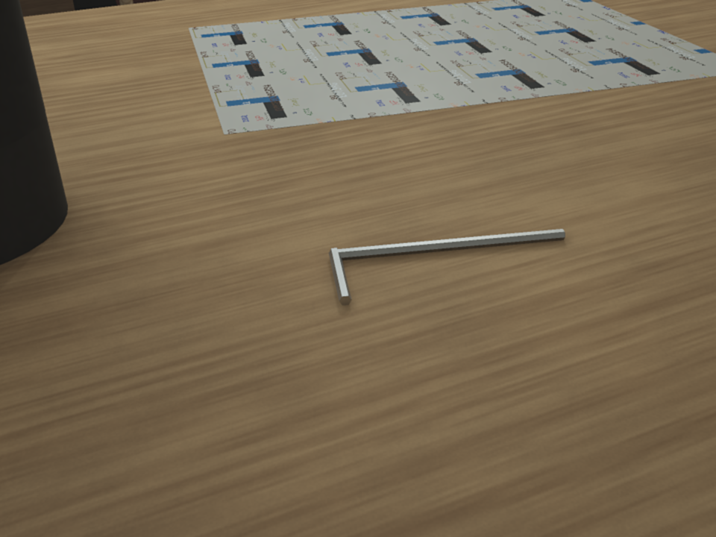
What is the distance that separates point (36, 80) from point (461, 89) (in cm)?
22.5

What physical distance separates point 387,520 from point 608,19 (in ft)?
1.52

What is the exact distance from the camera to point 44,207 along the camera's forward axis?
0.955 ft

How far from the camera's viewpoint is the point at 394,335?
238 mm

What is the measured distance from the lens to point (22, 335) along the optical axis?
243mm

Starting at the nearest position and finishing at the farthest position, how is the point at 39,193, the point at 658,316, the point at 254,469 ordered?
the point at 254,469, the point at 658,316, the point at 39,193

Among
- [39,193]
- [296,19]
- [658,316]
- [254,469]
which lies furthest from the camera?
[296,19]

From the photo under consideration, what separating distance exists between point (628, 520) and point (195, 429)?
0.11 meters

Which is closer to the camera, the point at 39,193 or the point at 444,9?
the point at 39,193

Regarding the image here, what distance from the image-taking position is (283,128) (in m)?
0.39

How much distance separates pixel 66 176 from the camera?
1.127 feet

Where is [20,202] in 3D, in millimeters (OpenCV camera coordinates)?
(-119, -23, 279)

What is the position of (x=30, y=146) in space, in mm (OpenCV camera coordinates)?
(-115, -43, 280)

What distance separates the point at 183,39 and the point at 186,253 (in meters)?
0.29

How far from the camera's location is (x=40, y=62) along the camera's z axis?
0.49 meters

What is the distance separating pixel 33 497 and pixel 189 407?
4.4cm

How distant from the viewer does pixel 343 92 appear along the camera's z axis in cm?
42.9

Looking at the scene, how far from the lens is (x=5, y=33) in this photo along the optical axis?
10.27 inches

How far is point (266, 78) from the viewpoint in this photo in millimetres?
453

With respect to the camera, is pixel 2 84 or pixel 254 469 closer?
pixel 254 469

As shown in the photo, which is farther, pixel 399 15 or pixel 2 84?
pixel 399 15

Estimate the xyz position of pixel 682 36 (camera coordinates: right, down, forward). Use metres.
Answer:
(0.207, -0.148, 0.506)

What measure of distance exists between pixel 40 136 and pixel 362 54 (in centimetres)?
24.8
